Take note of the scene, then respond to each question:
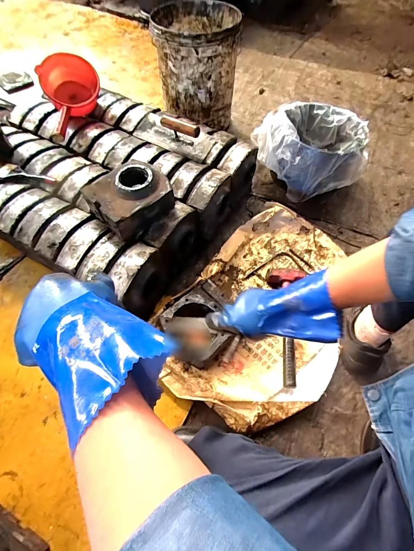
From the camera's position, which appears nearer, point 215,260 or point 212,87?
point 215,260

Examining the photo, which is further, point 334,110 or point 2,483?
point 334,110

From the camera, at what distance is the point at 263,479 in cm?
24.9

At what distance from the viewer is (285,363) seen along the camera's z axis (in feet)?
2.260

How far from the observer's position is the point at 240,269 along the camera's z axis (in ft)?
2.772

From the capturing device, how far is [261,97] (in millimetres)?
1246

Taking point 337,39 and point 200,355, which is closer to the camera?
point 200,355

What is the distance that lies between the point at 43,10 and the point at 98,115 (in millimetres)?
1517

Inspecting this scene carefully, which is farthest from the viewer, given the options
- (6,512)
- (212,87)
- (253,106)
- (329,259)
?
(253,106)

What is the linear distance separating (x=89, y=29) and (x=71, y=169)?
4.581 feet

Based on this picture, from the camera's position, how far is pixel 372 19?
1430 millimetres

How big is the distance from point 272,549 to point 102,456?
0.115 metres

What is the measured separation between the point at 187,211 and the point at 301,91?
39.20 inches

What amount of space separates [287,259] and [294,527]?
71.3 cm

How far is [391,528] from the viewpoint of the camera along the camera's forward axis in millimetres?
252

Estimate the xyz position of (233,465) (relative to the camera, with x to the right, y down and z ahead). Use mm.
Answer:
(25, 182, 264)

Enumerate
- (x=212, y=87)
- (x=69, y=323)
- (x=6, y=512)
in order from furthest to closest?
(x=212, y=87), (x=6, y=512), (x=69, y=323)

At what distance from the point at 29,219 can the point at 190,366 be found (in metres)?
0.554

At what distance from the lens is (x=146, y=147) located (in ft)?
2.803

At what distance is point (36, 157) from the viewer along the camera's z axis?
2.684 feet

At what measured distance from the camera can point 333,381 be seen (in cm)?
69.8

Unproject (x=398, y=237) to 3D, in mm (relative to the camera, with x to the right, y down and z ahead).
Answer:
(222, -44, 319)

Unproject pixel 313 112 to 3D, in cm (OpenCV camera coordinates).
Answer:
(37.2, -57.2, 96.5)
